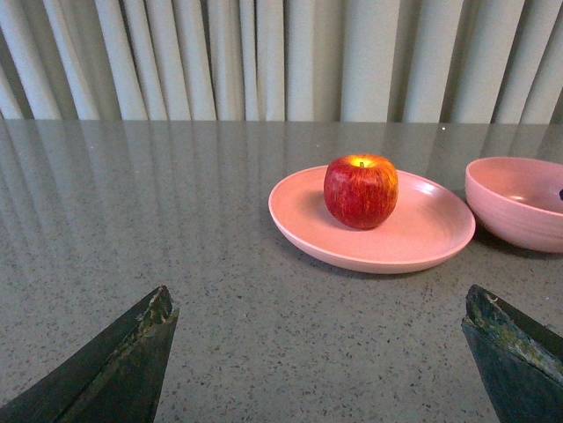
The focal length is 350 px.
**What lateral offset separates the apple from the gripper's fingertips?**
62 mm right

**Project the fingertip-to-apple vector onto the approach axis: how long is it?**
205 mm

**distance gripper fingertips→the bowl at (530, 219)?**
263 mm

**Report fingertip-to-plate at (428, 226) range.**
283 mm

